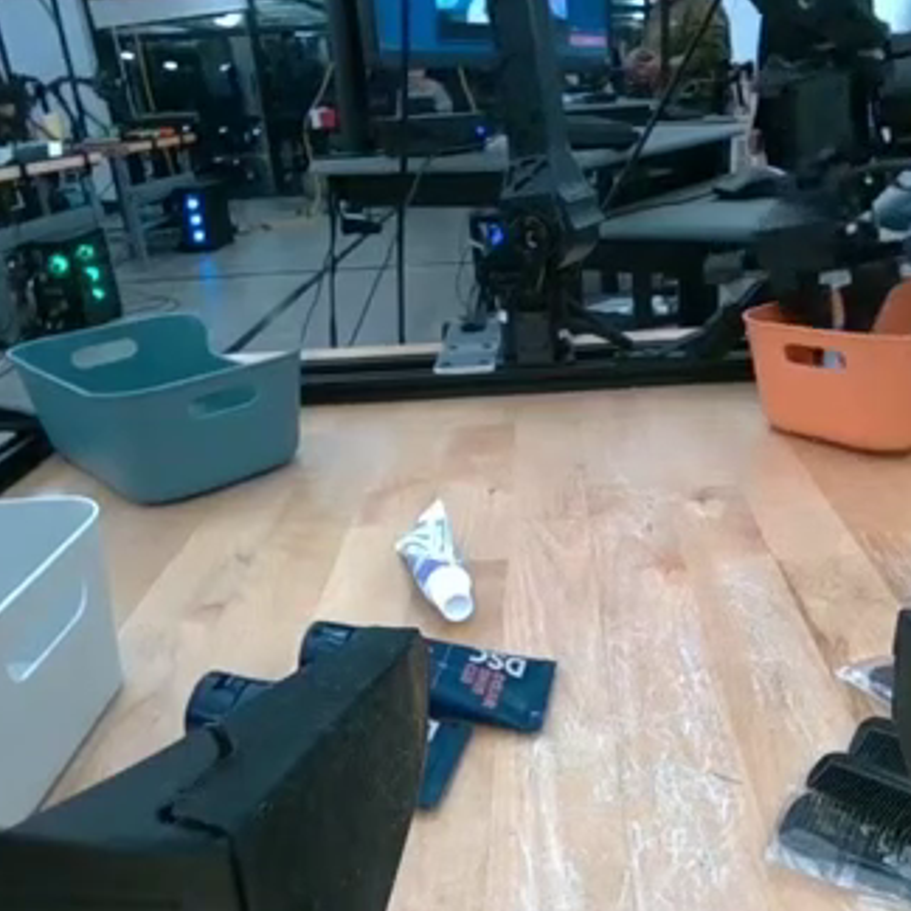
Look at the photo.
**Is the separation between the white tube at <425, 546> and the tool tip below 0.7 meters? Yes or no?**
Yes.

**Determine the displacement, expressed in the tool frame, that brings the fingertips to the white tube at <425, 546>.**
Left 0.086 meters, then down 0.133 meters, then forward 0.328 meters.

